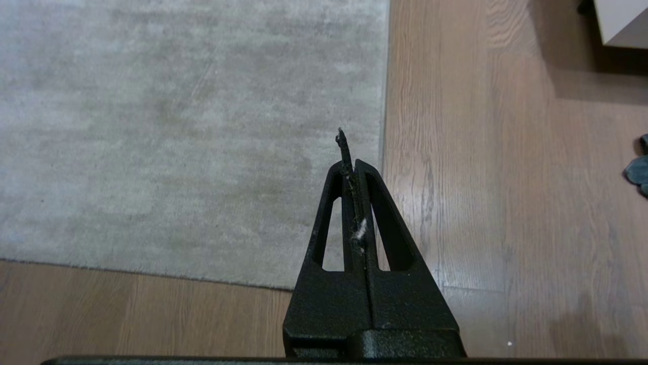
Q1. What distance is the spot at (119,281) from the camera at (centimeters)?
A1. 68.4 cm.

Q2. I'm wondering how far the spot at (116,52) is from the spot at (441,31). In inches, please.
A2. 33.7 in.

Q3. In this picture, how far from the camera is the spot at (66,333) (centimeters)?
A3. 66.2 cm.

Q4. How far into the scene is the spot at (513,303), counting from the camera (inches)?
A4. 26.0 in.

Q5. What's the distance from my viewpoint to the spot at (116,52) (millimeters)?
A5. 829 mm.

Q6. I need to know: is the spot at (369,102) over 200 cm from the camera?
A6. Nope.

